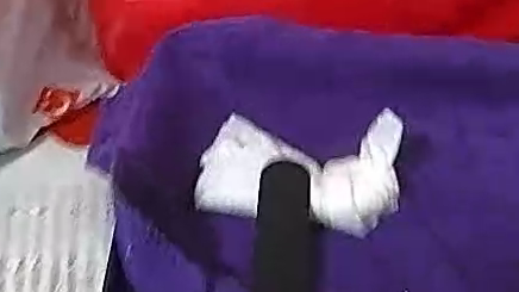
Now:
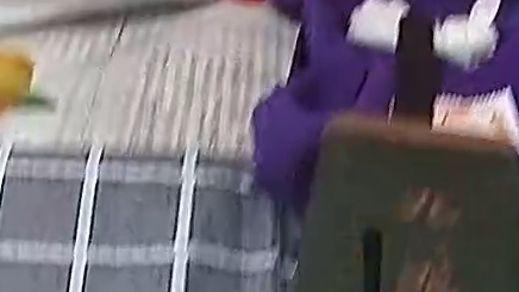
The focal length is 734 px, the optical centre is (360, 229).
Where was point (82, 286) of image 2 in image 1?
out of view
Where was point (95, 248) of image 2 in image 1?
out of view
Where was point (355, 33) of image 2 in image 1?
[205, 194]
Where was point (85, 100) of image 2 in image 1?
out of view
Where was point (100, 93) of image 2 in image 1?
out of view
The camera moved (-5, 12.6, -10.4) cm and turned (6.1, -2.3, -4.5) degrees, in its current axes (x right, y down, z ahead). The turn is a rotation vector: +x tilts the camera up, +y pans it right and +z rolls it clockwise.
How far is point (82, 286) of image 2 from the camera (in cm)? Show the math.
In image 1: out of view, so can't triangulate
Depth ~ 27.6 cm
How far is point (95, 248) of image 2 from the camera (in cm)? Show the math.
In image 1: out of view, so can't triangulate
Depth ~ 28.6 cm
